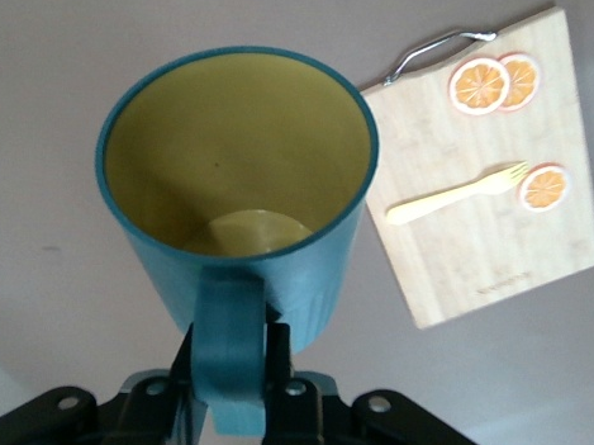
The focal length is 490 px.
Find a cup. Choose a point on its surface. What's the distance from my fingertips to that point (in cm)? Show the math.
Where the fingertips would meet: pixel (237, 370), depth ≈ 16.4 cm
Cup: pixel (237, 154), depth ≈ 19.6 cm
Forward = object depth − fingertip depth = 19.6 − 16.4 = 3.2 cm
Right of the fingertips ≈ -0.2 cm
Down from the fingertips ≈ -7.4 cm
Total distance = √(forward² + right² + down²) = √(3.2² + (-0.2)² + (-7.4)²) = 8.1 cm
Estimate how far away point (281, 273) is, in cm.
12.7
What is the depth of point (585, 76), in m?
0.505
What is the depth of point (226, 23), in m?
0.460
